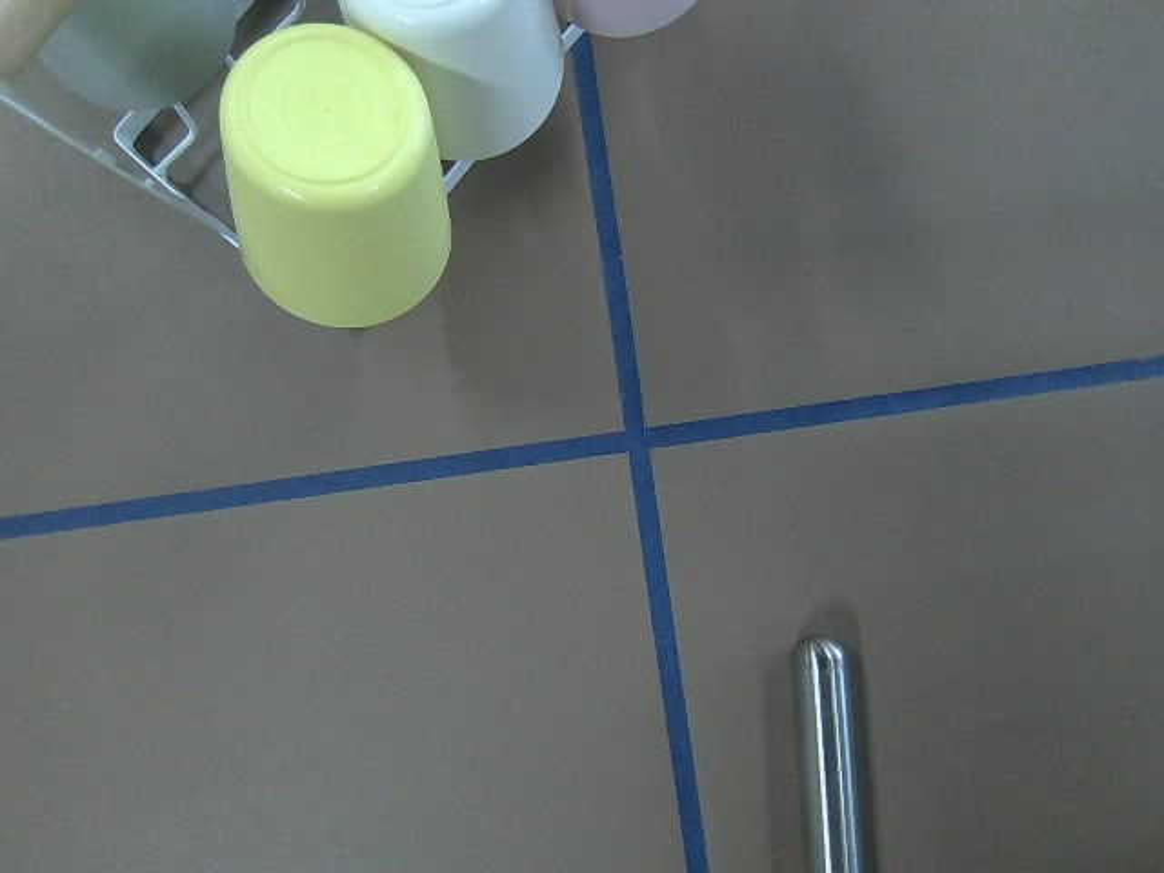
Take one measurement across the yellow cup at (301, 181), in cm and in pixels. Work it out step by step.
Physical size ~ 6.1 cm
Opposite edges: (229, 194), (437, 157)
Apparent size = sqrt((437 - 229)**2 + (194 - 157)**2) = 211 px
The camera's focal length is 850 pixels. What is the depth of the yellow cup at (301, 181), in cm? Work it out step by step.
Depth = focal length * physical size / apparent size = 850 * 6.1 / 211 = 24.6 cm
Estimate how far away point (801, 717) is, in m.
0.375
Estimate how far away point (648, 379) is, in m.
0.386
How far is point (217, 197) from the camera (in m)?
0.389
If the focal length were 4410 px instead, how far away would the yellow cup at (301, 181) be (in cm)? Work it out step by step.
Depth = focal length * physical size / apparent size = 4410 * 6.1 / 211 = 127.5 cm
